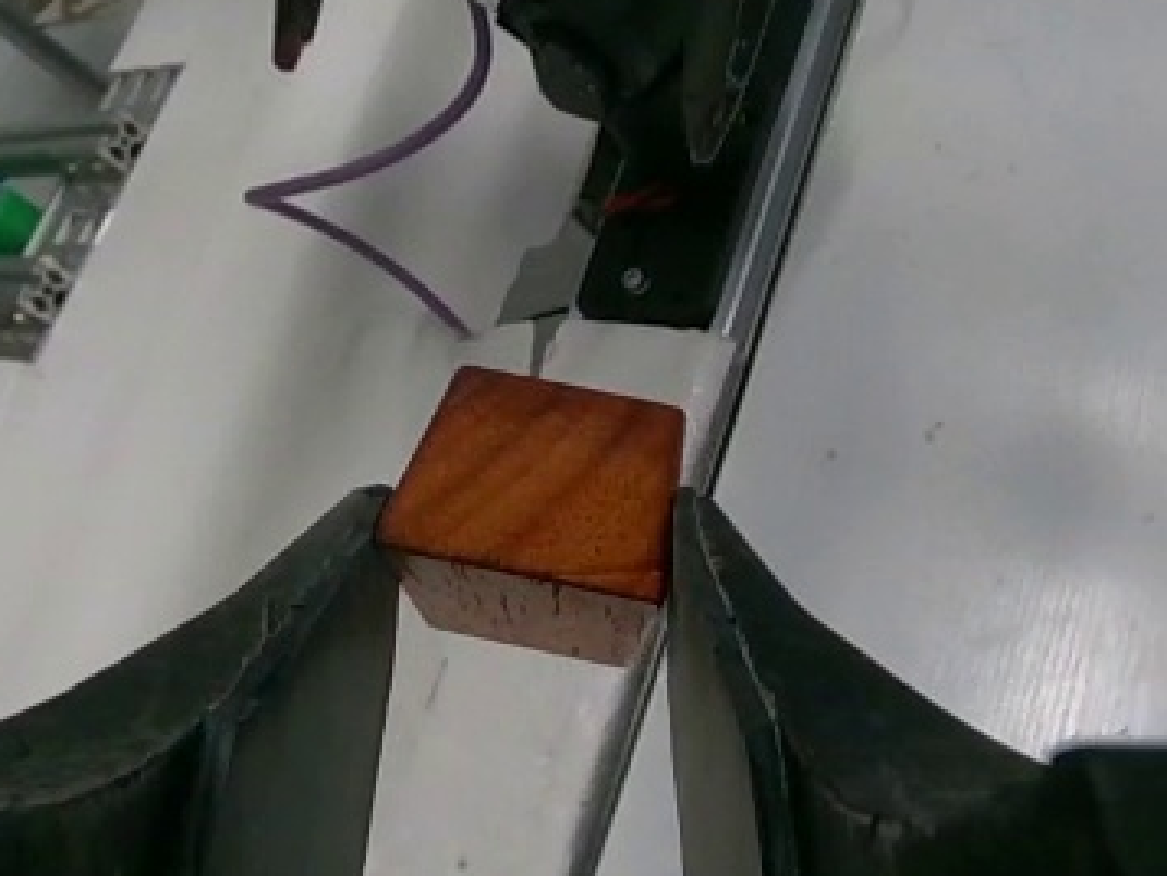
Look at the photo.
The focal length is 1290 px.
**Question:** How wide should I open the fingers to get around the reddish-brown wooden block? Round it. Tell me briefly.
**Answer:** 3 cm wide.

